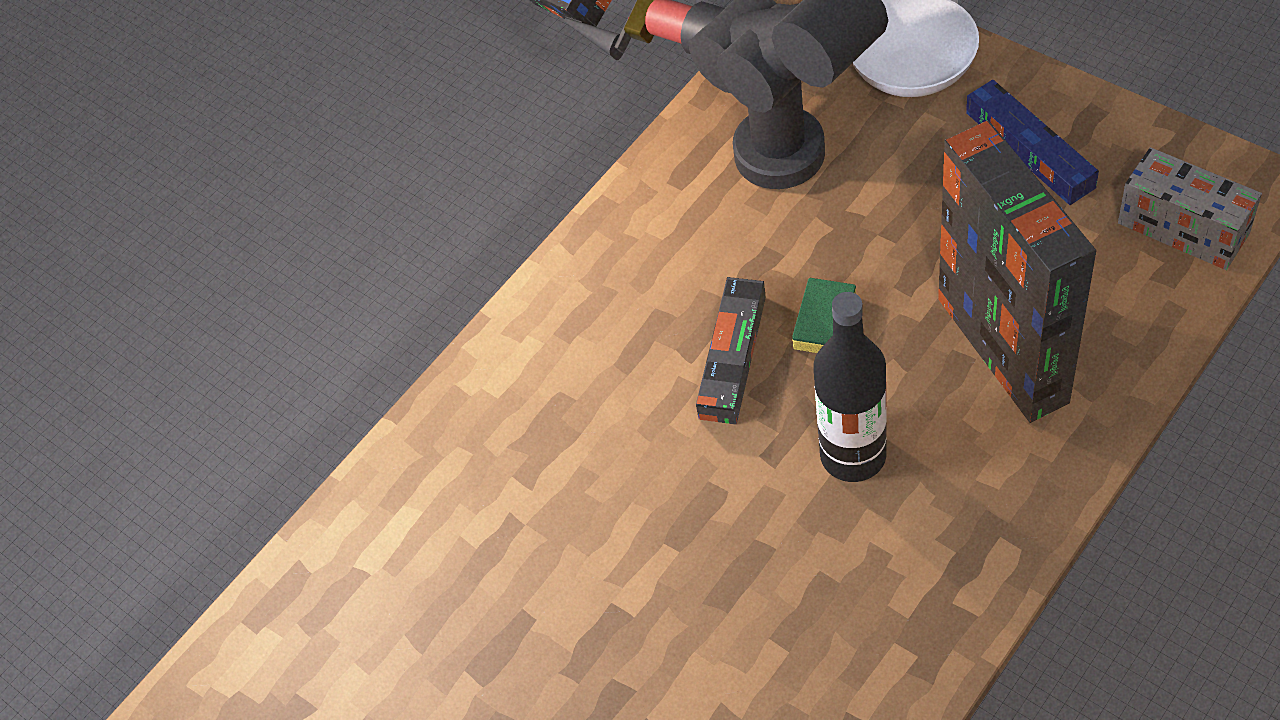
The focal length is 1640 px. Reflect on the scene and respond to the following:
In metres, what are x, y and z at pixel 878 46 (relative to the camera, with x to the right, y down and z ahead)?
(0.319, -0.419, 2.199)

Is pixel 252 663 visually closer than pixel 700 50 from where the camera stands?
Yes

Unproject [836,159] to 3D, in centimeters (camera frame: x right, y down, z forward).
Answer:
(25.3, -25.8, 211.8)

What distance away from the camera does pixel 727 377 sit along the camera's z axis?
191.8cm

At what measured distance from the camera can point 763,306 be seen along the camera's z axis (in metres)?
2.01

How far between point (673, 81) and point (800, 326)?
1.30 metres

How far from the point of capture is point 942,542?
180.9 centimetres

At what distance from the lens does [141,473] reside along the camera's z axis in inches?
111.17

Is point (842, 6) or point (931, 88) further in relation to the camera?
point (931, 88)

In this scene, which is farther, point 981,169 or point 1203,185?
point 1203,185

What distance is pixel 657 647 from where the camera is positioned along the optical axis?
5.858 feet

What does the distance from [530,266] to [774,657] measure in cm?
61.5

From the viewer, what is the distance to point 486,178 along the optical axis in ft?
10.11

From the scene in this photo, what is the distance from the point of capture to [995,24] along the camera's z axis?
312.6cm

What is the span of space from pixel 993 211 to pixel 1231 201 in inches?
15.21

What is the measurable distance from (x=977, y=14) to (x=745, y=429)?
1.53 metres

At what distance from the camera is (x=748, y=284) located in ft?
6.51
